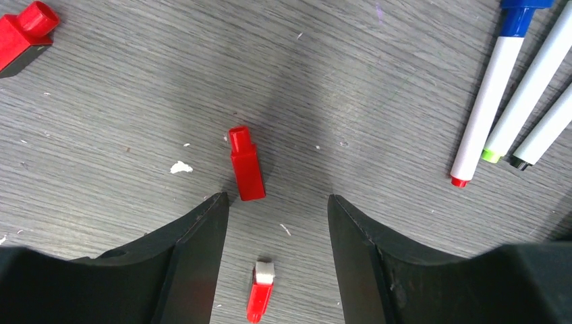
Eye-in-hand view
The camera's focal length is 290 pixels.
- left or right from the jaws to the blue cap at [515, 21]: right
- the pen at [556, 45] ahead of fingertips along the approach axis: 3.5 cm
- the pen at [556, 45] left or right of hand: right
